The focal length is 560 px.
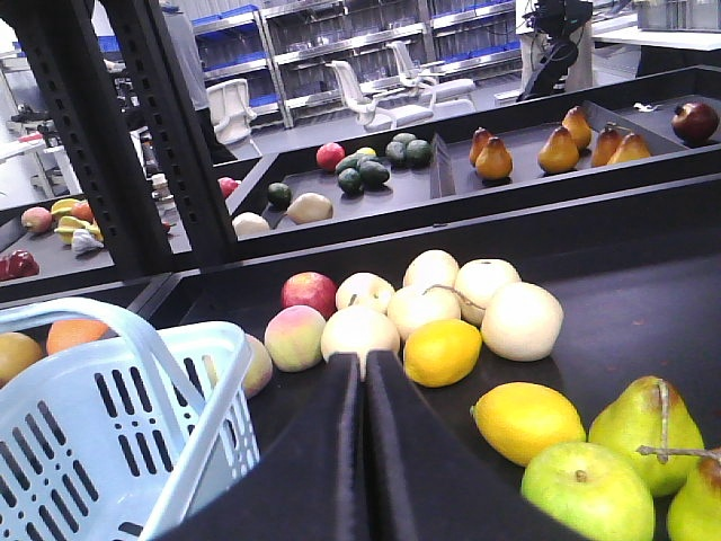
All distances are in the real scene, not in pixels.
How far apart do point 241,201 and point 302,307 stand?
0.590 meters

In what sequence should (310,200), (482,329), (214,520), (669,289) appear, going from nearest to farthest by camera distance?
(214,520) < (482,329) < (669,289) < (310,200)

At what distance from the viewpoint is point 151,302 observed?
78.5cm

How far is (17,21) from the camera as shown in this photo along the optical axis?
0.747 metres

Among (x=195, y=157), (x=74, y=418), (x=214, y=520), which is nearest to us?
(x=214, y=520)

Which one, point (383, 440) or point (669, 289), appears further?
point (669, 289)

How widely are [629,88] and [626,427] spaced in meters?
1.326

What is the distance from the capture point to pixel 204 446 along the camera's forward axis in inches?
13.18

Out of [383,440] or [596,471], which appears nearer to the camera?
[383,440]

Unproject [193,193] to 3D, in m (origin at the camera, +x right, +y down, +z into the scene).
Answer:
(-0.243, -0.091, 0.833)

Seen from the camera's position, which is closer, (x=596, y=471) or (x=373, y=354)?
(x=373, y=354)

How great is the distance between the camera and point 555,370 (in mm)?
561

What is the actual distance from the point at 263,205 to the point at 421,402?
127.6 centimetres

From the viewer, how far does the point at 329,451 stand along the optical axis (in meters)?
0.079

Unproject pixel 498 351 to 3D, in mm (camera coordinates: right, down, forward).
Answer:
(145, 99, 574)

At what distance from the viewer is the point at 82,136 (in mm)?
813

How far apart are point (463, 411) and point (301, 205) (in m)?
0.636

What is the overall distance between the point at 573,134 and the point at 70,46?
3.069 feet

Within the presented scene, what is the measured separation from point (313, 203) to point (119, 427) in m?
0.639

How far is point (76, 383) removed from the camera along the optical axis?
0.484 meters

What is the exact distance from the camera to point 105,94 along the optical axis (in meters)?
0.834

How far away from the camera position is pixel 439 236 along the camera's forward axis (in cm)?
79.8

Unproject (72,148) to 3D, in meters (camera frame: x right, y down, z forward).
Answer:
(-0.413, -0.155, 0.821)
